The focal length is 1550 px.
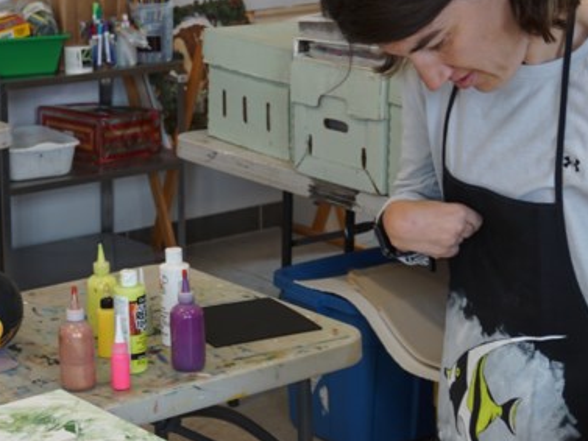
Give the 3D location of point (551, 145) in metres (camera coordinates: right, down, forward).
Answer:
(0.28, -0.08, 1.69)

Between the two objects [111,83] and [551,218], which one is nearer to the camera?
[551,218]

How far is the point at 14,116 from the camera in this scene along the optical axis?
5216 millimetres

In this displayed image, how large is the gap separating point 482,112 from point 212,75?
2.55 metres

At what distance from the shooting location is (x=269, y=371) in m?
2.45

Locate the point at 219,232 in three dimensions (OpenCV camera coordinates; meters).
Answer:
(-0.29, 0.05, 5.91)

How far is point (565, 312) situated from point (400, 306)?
6.62 feet

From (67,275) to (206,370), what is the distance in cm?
272

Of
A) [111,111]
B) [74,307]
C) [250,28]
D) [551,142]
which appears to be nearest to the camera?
[551,142]

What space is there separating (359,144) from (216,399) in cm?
147

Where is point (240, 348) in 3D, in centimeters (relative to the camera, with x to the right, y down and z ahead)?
(-9, 21, 252)

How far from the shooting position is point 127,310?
2372 millimetres

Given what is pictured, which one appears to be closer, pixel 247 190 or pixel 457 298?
pixel 457 298

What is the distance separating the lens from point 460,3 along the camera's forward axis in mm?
1549

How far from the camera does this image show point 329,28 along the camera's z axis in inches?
149

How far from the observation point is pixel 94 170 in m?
4.92

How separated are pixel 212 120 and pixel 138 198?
1.38 m

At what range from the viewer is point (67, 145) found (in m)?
4.80

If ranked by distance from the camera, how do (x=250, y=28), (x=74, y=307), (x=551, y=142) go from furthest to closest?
1. (x=250, y=28)
2. (x=74, y=307)
3. (x=551, y=142)

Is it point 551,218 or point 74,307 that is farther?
point 74,307

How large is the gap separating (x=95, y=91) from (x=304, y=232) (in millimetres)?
966

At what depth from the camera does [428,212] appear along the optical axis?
182 cm

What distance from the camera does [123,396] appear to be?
230cm
